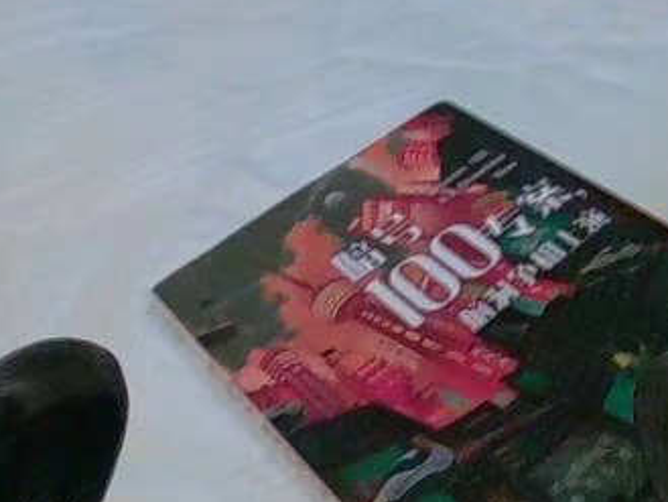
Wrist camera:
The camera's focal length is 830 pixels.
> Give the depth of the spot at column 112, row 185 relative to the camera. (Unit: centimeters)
35.0cm
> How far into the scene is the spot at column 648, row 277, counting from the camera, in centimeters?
25.7cm
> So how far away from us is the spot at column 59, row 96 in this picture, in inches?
16.1in
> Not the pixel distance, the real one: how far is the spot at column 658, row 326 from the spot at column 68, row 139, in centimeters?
26.9cm
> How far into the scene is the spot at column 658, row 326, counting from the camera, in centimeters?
24.5cm
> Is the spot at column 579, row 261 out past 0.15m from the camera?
Yes
